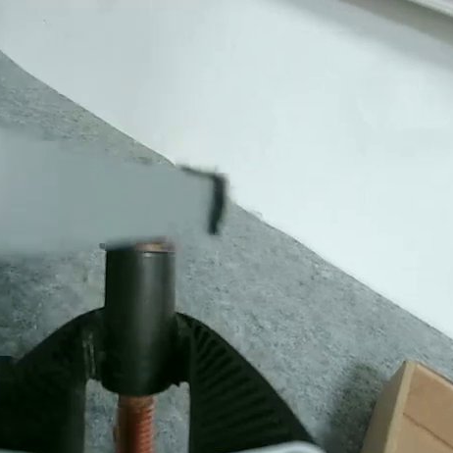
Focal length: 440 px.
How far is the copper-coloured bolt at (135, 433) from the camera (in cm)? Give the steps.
Physical span ≈ 1.0 cm
Edges: (115, 433), (153, 433)
Apparent span = 153 - 115 = 38 px
Distance = focal length · physical span / apparent span = 440 · 1.0 / 38 = 11.6 cm
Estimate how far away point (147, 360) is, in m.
0.114
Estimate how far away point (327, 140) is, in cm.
43.7
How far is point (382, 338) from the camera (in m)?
0.383
